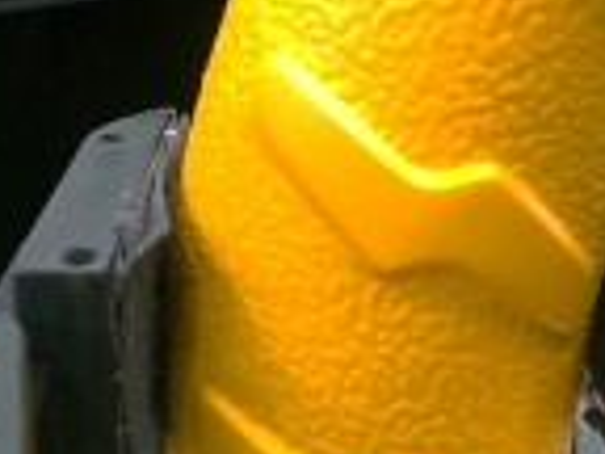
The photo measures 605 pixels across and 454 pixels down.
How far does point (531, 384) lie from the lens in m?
0.077

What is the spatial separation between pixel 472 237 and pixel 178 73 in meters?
1.387

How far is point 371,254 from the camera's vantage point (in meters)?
0.072

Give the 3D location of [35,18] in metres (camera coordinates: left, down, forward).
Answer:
(0.368, -0.286, 1.227)

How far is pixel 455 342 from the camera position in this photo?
0.243 feet

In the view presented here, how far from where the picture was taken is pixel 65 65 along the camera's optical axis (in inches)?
50.16

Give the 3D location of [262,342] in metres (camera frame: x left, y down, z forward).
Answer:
(0.003, 0.009, 0.077)

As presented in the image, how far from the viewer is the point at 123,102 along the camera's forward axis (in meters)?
1.359

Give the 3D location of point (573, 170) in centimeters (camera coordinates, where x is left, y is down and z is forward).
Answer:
(-2.1, -0.5, 7.2)

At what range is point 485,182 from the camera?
7.0cm

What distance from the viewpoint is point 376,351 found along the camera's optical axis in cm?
7.4

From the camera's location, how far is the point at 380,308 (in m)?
0.073

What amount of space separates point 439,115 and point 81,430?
39mm

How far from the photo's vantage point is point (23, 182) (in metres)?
1.271
